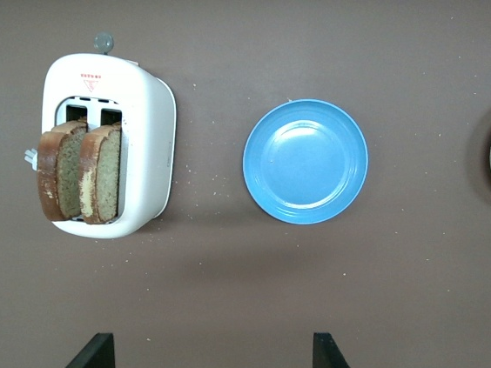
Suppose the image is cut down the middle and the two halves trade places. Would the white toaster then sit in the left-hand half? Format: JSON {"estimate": "no"}
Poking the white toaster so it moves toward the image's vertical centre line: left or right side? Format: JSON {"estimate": "left"}
